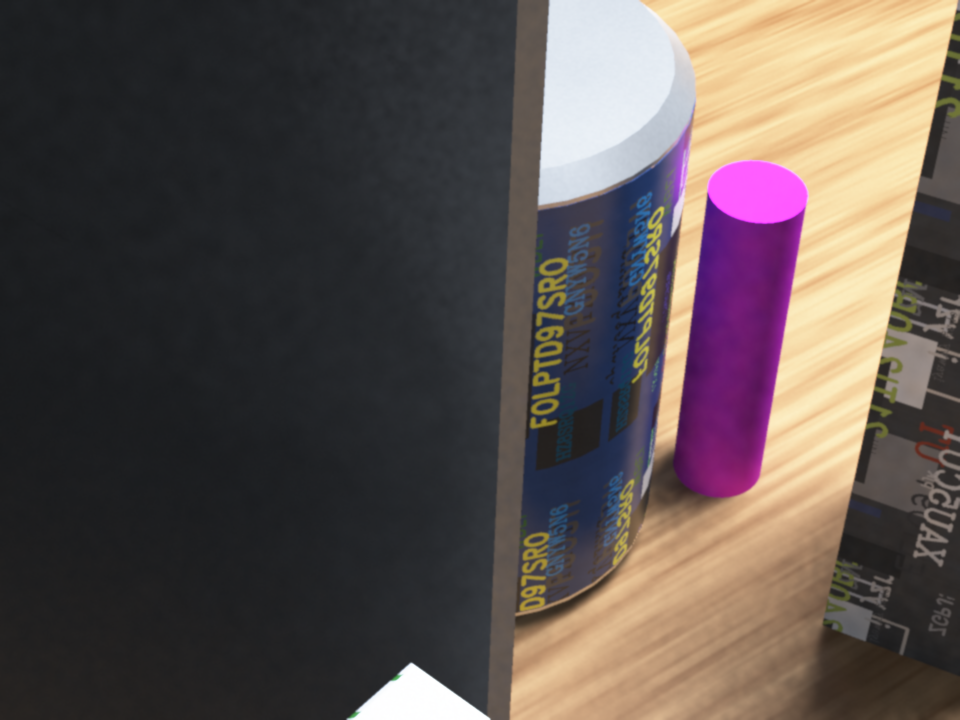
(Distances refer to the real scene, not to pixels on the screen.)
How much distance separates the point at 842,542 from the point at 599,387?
0.194ft

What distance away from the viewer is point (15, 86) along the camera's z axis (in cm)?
17.5

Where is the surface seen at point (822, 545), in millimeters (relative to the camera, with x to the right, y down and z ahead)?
(70, 38, 414)

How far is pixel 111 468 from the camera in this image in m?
0.206

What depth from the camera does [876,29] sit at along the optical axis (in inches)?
21.73

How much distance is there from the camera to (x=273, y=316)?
183mm

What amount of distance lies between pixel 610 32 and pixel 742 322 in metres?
0.068

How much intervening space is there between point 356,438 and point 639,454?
203mm

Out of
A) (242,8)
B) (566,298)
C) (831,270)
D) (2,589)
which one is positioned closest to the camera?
(242,8)

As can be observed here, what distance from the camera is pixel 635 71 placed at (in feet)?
1.131

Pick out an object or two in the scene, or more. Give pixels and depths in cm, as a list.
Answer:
- cylinder (737,325): 39.1 cm

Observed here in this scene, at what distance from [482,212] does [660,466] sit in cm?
26.9

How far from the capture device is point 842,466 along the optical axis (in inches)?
16.97

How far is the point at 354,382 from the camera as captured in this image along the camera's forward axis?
7.26 inches

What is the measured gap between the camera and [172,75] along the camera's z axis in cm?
16.8

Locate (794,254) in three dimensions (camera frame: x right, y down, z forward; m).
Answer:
(0.059, -0.020, 0.383)

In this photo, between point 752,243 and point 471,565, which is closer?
point 471,565

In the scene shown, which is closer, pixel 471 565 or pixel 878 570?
pixel 471 565
